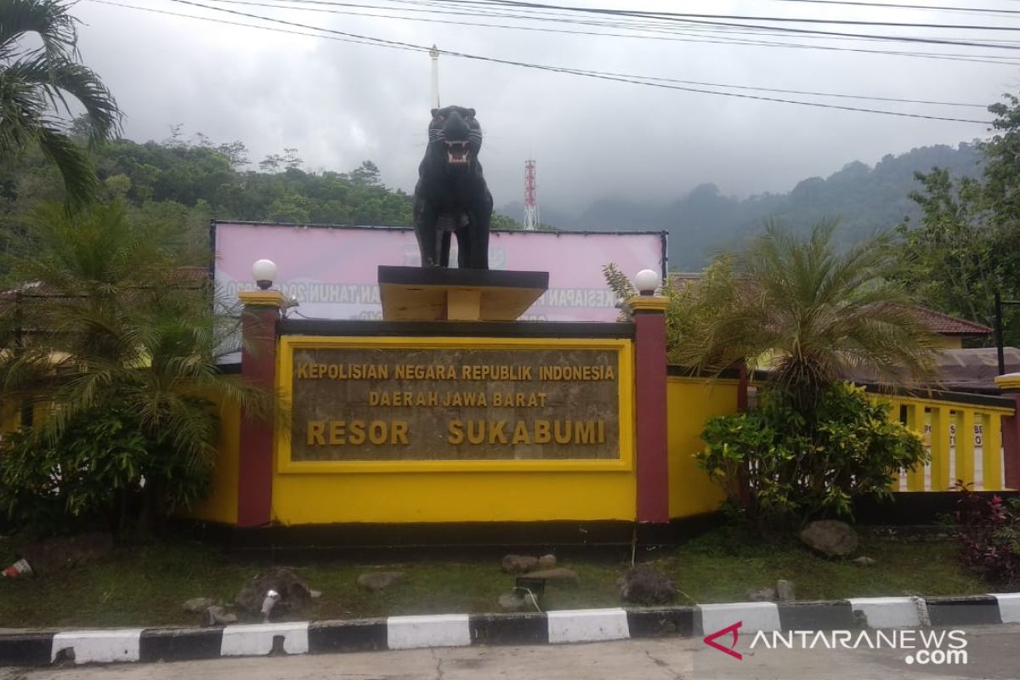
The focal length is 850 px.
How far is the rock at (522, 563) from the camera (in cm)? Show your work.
Edges: (500, 563), (538, 563)
Actual size ≈ 29.8 cm
Size in pixels = 538 − 500 = 38 px
Distance = focal length × actual size ÷ size in pixels = 850 × 29.8 ÷ 38 = 666.6 cm
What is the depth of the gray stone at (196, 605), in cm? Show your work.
Edges: (181, 604), (216, 604)
Actual size ≈ 23.4 cm
Size in pixels = 216 − 181 = 35 px
Distance = focal length × actual size ÷ size in pixels = 850 × 23.4 ÷ 35 = 568.3 cm
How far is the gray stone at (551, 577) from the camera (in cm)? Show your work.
Edges: (523, 575), (578, 577)
Actual size ≈ 40.7 cm
Size in pixels = √((578 − 523)² + (577 − 575)²) = 55 px
Distance = focal length × actual size ÷ size in pixels = 850 × 40.7 ÷ 55 = 629.0 cm
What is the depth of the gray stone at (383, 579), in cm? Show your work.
Edges: (357, 579), (403, 577)
Actual size ≈ 33.5 cm
Size in pixels = √((403 − 357)² + (579 − 577)²) = 46 px
Distance = focal length × actual size ÷ size in pixels = 850 × 33.5 ÷ 46 = 619.0 cm
